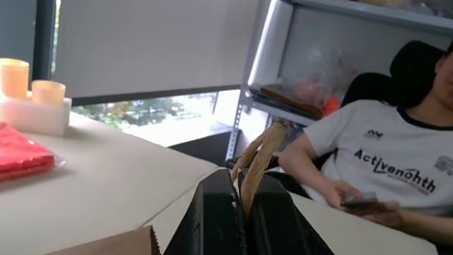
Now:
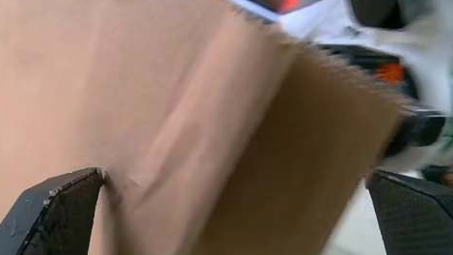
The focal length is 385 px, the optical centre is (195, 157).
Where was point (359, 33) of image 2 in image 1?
hidden
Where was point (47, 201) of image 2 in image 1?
on the gripper
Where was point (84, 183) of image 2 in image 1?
on the gripper
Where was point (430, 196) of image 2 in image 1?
on the gripper
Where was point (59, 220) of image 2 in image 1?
on the gripper
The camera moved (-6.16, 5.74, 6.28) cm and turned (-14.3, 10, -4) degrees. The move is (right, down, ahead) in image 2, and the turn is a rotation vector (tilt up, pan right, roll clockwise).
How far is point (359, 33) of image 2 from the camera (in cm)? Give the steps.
Same point in image 1: hidden, so can't triangulate
Depth ≈ 19.8 cm
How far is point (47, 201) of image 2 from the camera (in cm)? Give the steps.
Same point in image 1: it moves with the camera, so can't triangulate
Depth ≈ 7.2 cm
